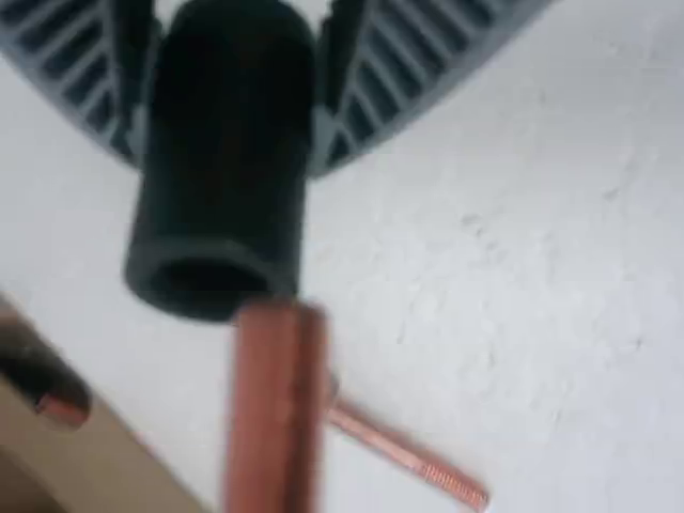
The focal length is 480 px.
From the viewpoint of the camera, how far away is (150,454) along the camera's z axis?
224 mm

